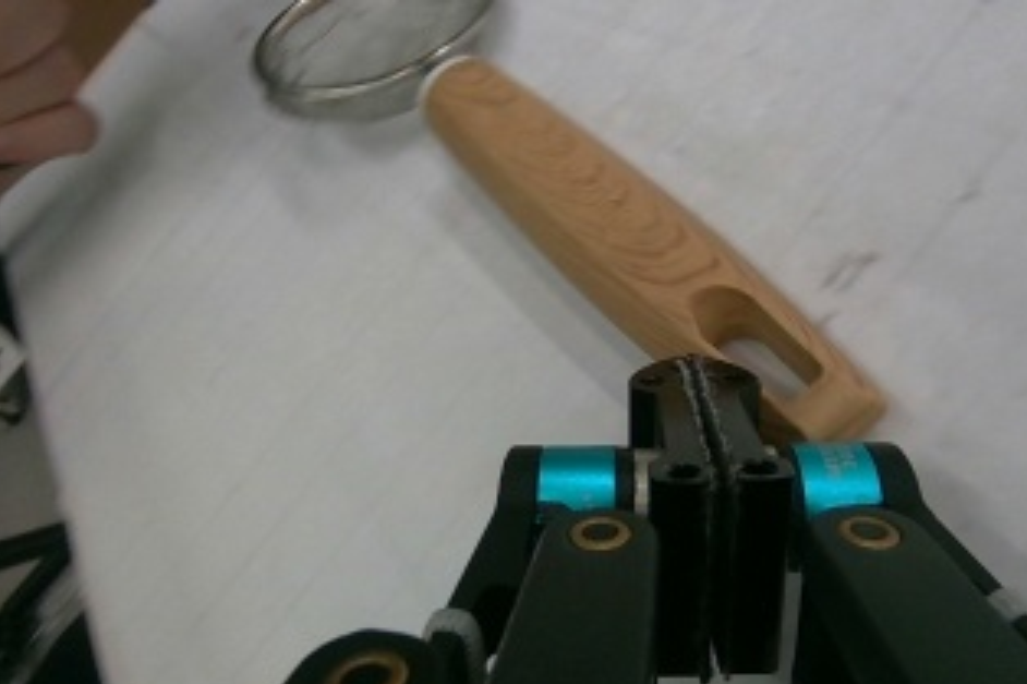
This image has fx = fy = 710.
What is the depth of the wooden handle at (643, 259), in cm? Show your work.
Physical size ≈ 2.1 cm
Opposite edges: (602, 307), (689, 209)
Apparent size = sqrt((689 - 602)^2 + (307 - 209)^2) = 131 px
Distance = focal length * physical size / apparent size = 710 * 2.1 / 131 = 11.4 cm
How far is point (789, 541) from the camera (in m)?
0.07
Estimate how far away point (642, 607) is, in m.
0.06
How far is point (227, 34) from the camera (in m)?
0.30
